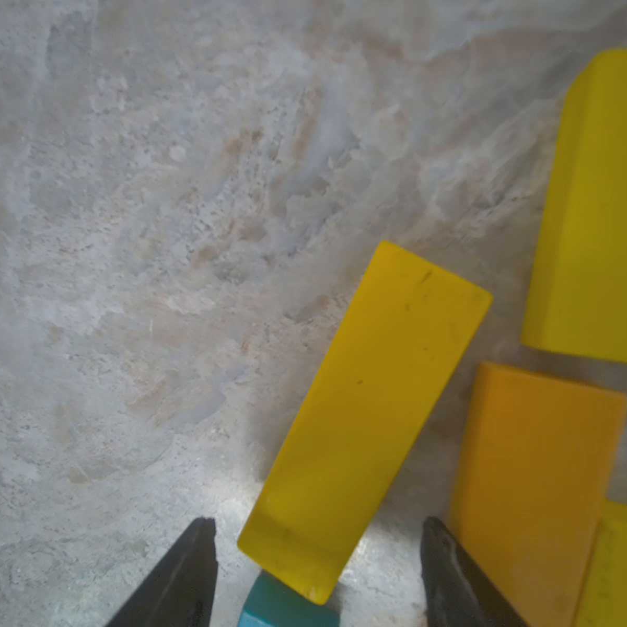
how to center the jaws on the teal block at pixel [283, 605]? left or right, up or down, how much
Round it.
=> left by 0.01 m; down by 0.03 m
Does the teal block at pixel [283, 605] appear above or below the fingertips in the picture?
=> below
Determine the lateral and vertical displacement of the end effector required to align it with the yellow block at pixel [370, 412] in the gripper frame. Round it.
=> right by 0.01 m; up by 0.03 m
